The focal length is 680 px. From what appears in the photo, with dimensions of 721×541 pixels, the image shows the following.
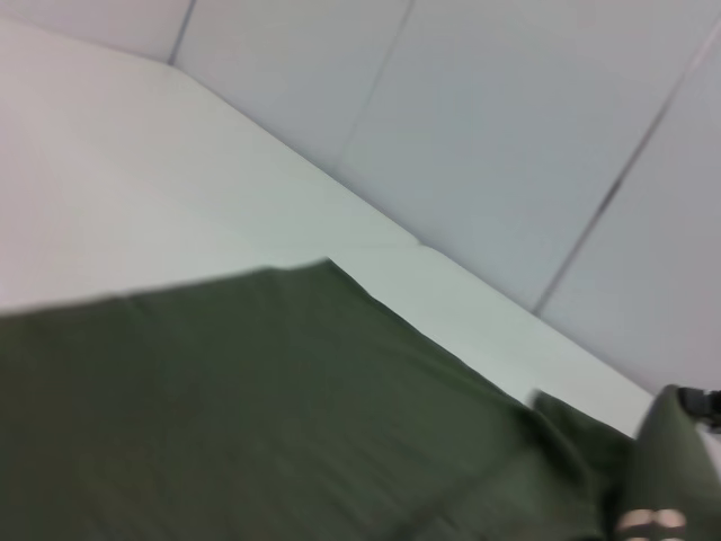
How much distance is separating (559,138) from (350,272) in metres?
0.358

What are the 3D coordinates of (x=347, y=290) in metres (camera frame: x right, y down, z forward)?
(-0.005, 0.014, 0.637)

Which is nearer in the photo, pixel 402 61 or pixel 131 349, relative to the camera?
pixel 131 349

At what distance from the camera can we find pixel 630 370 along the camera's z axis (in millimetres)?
860

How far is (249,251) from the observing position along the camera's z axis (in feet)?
2.083

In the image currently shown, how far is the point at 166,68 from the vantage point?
46.28 inches

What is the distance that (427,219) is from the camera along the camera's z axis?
0.990 metres

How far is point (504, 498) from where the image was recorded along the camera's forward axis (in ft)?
1.518

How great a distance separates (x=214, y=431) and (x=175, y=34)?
37.60 inches

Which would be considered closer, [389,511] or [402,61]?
[389,511]

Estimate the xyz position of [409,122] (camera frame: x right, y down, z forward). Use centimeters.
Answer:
(8.1, -22.1, 99.4)

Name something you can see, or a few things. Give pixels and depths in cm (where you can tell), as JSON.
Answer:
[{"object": "pale panelled wall", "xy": [507, 124], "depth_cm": 92.1}, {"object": "lifted cloth", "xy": [671, 462]}]

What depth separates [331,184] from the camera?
40.10 inches

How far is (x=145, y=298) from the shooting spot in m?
0.477

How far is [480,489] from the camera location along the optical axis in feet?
1.507

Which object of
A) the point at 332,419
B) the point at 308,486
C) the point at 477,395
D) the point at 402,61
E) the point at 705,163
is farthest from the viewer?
the point at 402,61

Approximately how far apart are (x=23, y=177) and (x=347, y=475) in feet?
1.167

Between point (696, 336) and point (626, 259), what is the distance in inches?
4.71
